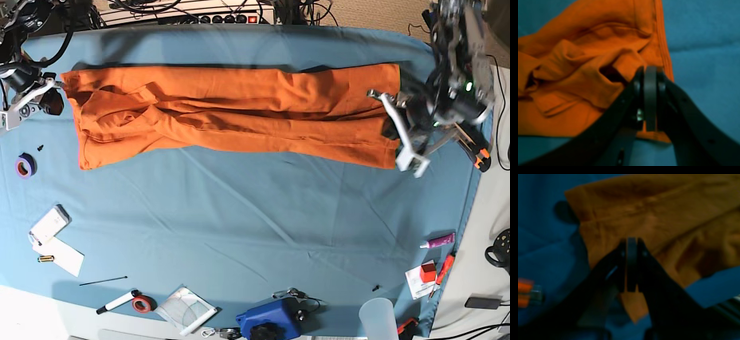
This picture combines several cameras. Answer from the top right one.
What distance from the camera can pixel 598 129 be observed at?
0.066 metres

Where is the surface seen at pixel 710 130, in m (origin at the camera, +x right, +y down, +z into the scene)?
(0.033, 0.020, 0.057)

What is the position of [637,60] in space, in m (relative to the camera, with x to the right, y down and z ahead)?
(0.009, -0.022, 0.151)

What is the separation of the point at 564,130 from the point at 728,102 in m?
0.213

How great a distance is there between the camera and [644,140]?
0.182 meters

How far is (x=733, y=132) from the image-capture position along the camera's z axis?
0.473 ft

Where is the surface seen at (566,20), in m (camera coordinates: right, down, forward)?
(-0.072, -0.075, 0.195)

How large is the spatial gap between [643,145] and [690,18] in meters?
0.162

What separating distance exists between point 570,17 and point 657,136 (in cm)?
17.5

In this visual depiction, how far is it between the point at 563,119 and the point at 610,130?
0.179 metres

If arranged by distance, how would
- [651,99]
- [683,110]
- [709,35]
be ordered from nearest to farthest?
[683,110] → [651,99] → [709,35]

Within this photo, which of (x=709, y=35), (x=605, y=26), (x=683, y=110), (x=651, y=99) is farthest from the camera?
(x=605, y=26)

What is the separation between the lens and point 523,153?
10.02 inches

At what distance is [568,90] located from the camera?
0.202 m

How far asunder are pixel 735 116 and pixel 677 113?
116 mm

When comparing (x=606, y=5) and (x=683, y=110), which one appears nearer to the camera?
(x=683, y=110)

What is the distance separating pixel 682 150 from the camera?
2.79 inches

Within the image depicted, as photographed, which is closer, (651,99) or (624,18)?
(651,99)

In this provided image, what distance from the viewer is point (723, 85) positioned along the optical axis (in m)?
0.151

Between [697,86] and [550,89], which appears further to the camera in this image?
[550,89]

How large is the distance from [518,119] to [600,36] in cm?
17.5

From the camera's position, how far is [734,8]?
14.9 centimetres

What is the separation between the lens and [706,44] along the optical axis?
16.0cm
